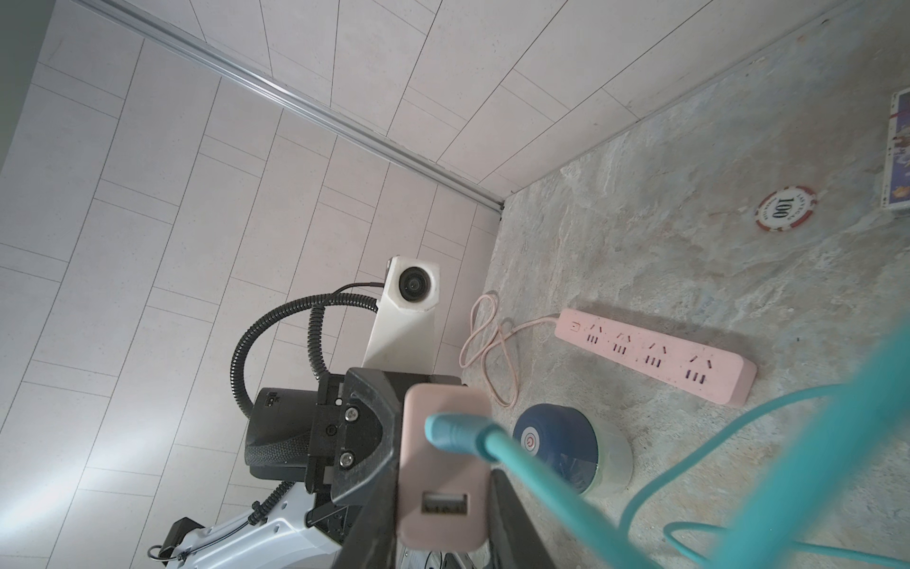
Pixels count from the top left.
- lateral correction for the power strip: right
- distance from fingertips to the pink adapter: 14 millimetres
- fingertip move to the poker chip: right by 317 millimetres, up by 29 millimetres, forward by 241 millimetres
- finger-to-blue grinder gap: 279 millimetres
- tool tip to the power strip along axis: 221 millimetres
